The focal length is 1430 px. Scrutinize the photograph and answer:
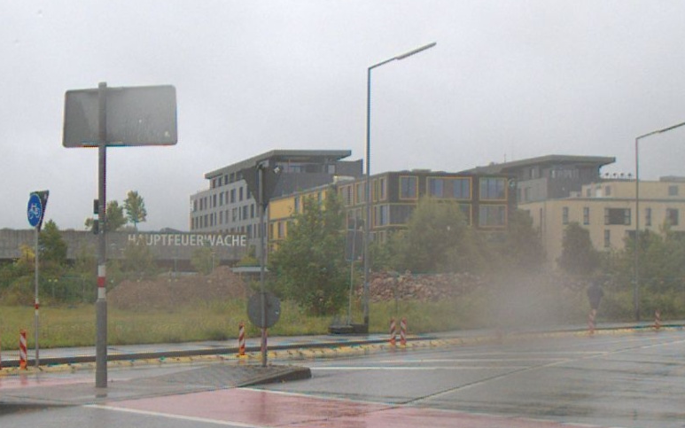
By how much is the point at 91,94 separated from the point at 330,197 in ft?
127

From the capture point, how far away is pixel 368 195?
1873 inches

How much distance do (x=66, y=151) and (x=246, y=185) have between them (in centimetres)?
436

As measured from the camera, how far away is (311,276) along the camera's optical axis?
58460 mm

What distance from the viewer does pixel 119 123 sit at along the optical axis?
20597 millimetres

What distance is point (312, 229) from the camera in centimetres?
5992

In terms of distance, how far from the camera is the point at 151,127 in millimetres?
20432

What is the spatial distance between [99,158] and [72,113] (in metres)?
0.90

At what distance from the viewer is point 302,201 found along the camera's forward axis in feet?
195

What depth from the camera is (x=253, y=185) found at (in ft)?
79.9

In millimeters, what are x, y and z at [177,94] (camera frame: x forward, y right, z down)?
(20306, -2341, -1625)

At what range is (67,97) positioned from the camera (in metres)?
20.8

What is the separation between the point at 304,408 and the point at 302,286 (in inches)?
1559

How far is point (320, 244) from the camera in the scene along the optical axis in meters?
59.5

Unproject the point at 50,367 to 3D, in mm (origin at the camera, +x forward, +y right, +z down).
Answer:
(30329, -6273, 3147)

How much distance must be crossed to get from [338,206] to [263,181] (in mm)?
35305

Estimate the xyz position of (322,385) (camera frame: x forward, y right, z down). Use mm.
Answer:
(22910, -322, 2607)
